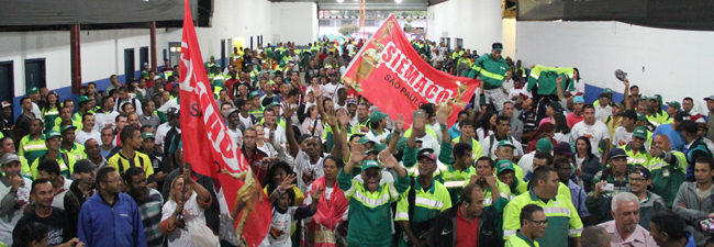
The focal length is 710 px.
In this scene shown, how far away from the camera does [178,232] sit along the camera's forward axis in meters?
6.42

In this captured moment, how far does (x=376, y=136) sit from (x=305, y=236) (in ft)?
8.39

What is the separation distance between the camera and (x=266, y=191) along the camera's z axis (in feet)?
22.7

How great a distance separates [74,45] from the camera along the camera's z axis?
15.2 metres

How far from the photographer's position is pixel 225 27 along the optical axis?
34125 millimetres

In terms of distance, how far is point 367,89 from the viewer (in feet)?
32.0

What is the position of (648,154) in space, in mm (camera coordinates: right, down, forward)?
(3574, 377, 8656)

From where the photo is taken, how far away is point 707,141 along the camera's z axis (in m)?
9.30

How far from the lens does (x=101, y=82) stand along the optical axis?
1925cm

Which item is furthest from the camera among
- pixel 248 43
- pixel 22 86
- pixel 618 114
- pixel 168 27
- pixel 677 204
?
pixel 248 43

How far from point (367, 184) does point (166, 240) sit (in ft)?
7.09

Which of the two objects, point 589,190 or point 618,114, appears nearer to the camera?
point 589,190

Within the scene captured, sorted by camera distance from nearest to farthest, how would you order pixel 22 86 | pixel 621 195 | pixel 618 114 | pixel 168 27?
pixel 621 195, pixel 618 114, pixel 22 86, pixel 168 27

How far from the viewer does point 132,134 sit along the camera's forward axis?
26.0 feet

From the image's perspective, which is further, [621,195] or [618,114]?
[618,114]

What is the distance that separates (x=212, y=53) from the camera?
32.0 metres

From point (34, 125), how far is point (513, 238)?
20.9ft

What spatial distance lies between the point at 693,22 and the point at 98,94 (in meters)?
11.8

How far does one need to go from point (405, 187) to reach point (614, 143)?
5.03 metres

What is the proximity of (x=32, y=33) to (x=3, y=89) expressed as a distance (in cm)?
156

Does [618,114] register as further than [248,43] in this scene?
No

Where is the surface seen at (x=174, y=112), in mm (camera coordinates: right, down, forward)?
(-2621, -157, 10125)

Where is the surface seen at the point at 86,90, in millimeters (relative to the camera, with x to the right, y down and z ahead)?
(-5180, -630, 13516)
